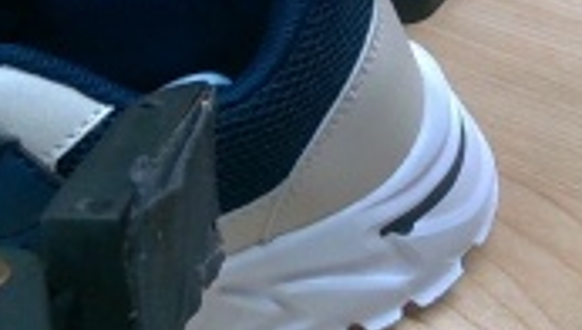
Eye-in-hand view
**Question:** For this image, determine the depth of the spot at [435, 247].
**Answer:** 0.173 meters

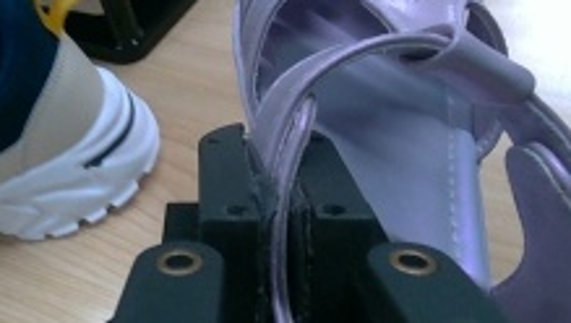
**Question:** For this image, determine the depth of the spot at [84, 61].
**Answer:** 0.237 meters

